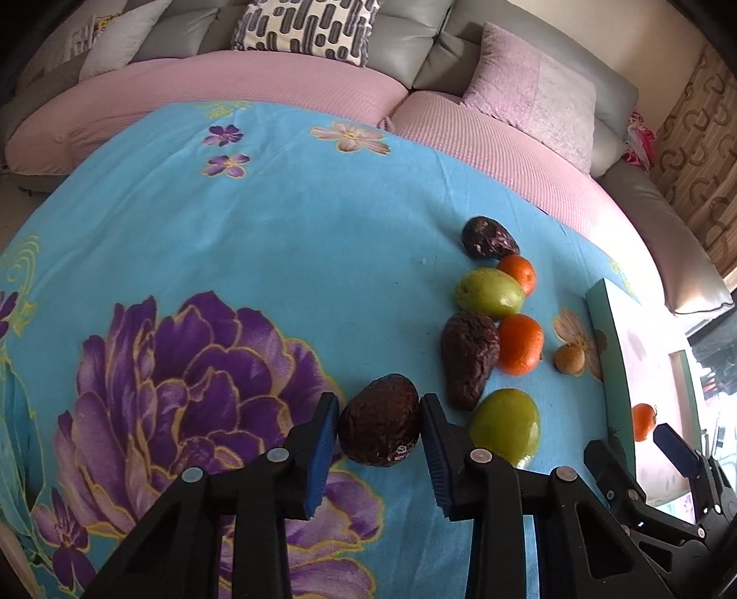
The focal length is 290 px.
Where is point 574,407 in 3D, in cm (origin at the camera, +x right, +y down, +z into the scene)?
(15.7, 7.9, 16.9)

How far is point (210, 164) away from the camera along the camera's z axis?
8.05 inches

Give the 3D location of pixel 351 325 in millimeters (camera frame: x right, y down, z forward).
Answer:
(-9, 14, 159)

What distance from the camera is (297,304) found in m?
0.157

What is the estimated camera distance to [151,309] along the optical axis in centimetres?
12.7

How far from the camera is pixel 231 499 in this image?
58 mm

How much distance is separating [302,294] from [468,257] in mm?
137

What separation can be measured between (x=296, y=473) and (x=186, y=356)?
0.090 meters

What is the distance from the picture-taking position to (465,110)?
535 millimetres

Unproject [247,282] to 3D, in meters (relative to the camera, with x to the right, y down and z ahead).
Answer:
(-0.069, -0.011, 0.156)

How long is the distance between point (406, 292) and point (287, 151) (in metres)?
0.176

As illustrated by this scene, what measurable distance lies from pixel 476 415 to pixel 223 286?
153 millimetres

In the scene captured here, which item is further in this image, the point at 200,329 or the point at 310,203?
the point at 310,203

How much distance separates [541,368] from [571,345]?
0.032m

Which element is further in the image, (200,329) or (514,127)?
(514,127)

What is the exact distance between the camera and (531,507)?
0.182 ft

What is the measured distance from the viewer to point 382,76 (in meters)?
0.611

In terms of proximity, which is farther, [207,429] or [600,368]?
[600,368]

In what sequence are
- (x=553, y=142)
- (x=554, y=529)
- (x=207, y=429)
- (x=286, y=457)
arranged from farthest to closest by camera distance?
(x=553, y=142) > (x=207, y=429) > (x=286, y=457) > (x=554, y=529)

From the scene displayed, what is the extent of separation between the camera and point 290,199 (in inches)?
8.04

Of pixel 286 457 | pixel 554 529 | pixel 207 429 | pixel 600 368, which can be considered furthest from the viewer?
pixel 600 368

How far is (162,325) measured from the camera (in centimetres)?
12.5

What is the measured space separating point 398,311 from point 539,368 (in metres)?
0.115
